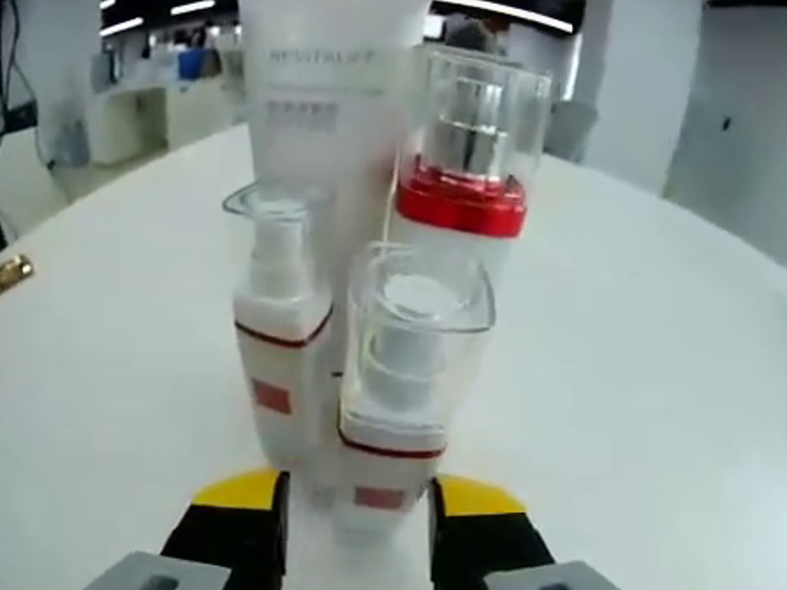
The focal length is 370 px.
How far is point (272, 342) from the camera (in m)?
0.112
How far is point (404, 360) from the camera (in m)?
0.074
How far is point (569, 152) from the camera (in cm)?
149.9
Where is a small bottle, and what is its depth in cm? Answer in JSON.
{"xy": [284, 300], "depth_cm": 10.6}
